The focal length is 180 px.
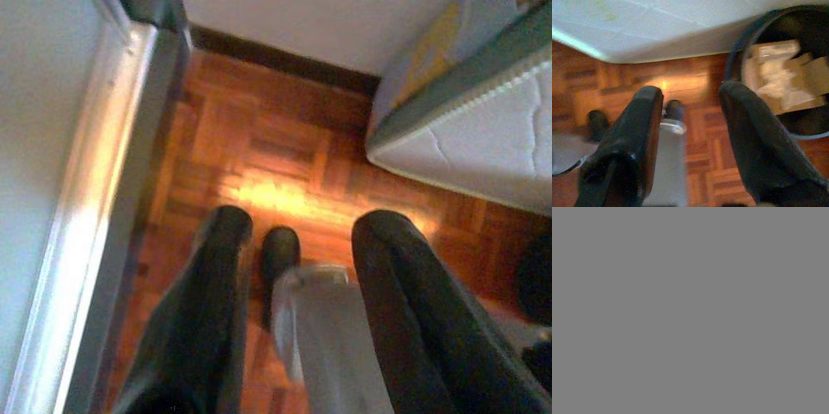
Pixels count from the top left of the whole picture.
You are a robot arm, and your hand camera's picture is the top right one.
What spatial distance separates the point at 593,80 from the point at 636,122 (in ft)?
2.139

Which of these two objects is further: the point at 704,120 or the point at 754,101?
the point at 704,120

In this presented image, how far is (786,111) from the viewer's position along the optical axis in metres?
0.469

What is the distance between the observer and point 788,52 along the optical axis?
46.0 centimetres

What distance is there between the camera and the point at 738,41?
392 mm

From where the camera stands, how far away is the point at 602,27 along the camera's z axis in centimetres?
32.3

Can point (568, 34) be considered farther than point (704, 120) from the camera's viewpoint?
No

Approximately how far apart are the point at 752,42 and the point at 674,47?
231 mm

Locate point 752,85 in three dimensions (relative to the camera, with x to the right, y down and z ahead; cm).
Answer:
(15.5, -4.1, 42.8)

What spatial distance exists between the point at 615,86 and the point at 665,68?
0.194 meters

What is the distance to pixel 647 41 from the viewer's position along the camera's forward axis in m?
0.420

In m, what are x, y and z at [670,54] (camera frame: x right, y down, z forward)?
(-0.062, -0.154, 0.565)

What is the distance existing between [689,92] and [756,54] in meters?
0.264

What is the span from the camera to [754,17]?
35.3cm

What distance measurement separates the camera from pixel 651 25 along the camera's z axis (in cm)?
33.9

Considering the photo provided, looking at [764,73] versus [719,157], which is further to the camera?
[719,157]

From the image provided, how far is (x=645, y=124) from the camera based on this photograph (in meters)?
0.063

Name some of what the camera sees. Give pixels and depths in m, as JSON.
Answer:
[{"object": "dark round bin", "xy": [777, 73], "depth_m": 0.470}, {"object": "parquet floor", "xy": [703, 142], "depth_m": 0.646}]
